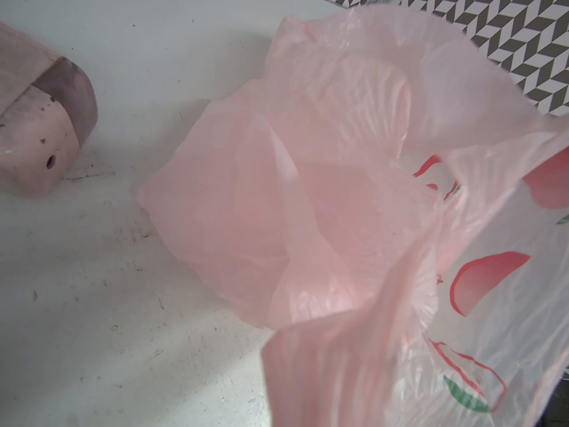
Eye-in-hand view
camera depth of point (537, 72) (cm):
41.7
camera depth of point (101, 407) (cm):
15.6
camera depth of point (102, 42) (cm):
24.6
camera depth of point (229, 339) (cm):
20.4
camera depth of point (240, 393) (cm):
19.3
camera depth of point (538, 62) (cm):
41.3
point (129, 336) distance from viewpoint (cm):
17.5
